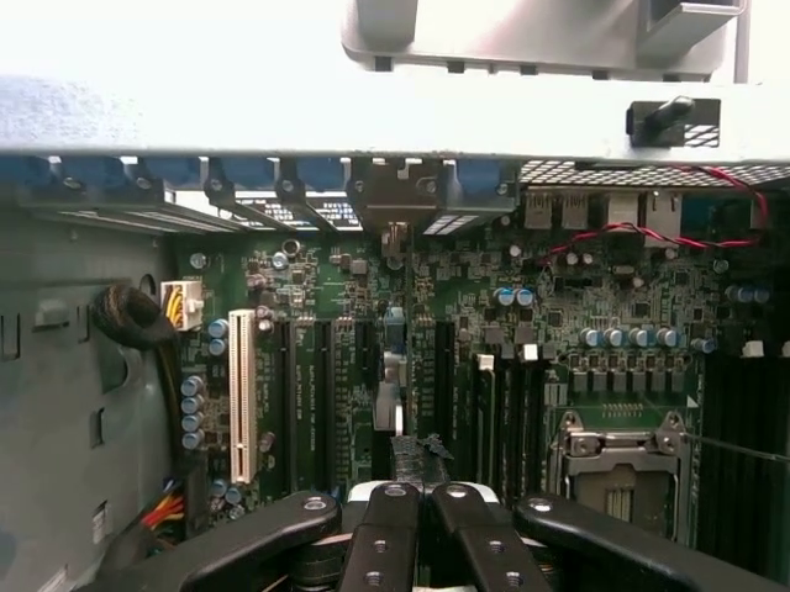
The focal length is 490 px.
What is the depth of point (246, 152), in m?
0.099
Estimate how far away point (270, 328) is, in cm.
24.1
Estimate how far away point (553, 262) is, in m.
0.247
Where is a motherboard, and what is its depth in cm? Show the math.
Pixel: (533, 342)
Endpoints: (181, 345), (704, 369)
Span in the image = √((704 − 181)² + (369 − 345)²) = 524 px
Real span ≈ 27.4 cm
Depth = focal length × real span / span in the image = 490 × 27.4 / 524 = 25.6 cm
